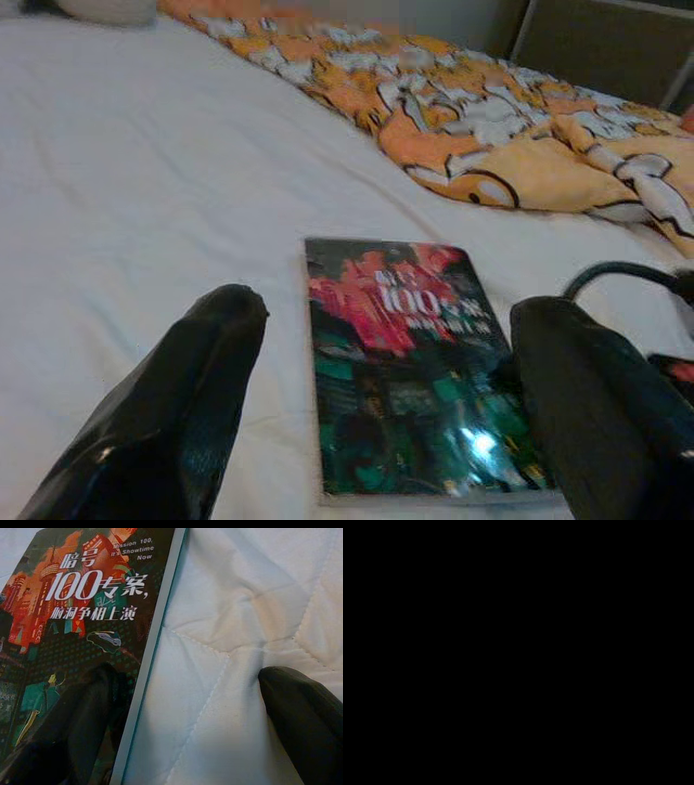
[request] hey which is further back, pixel (103, 238) or the book at pixel (417, 368)
[reply] pixel (103, 238)
[request] Need the closer of pixel (108, 223) and pixel (312, 172) to the camera.
[reply] pixel (108, 223)
[request] Quick one: pixel (572, 371) nearer the lens than pixel (655, 344)? (Y/N)
[reply] Y
